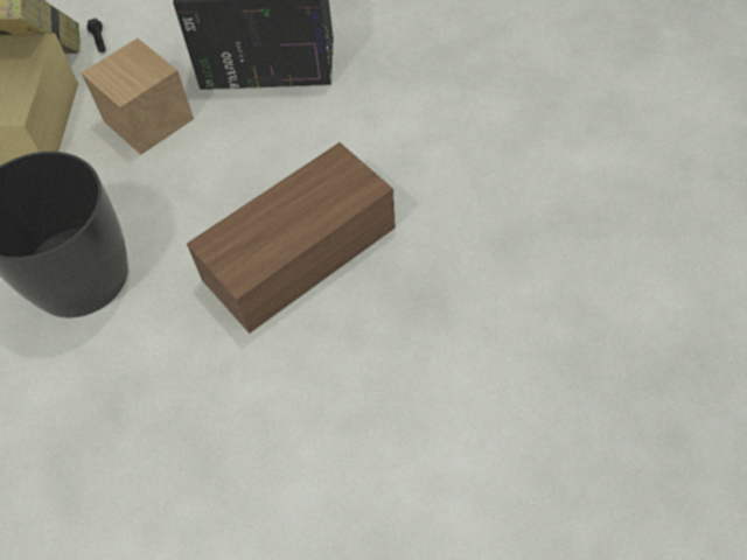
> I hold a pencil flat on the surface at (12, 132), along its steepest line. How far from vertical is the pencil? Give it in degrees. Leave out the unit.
2
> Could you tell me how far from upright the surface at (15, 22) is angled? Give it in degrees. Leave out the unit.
33
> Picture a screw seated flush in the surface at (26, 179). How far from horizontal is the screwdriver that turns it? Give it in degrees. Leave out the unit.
1
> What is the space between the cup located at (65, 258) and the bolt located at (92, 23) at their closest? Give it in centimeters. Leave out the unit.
15
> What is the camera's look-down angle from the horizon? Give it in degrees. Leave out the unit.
57
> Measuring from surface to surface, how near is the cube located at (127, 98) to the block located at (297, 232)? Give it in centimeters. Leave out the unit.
10
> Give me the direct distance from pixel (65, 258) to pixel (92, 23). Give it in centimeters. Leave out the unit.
23
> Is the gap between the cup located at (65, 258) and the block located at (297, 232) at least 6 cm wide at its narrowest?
Nope.
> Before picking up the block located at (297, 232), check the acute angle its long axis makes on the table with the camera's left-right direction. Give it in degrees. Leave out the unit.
40
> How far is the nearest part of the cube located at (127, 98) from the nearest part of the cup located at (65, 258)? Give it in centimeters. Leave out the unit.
6
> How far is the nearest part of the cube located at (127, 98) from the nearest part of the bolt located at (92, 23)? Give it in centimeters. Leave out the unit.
5
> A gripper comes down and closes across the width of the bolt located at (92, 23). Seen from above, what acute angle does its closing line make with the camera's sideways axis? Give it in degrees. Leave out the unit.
17
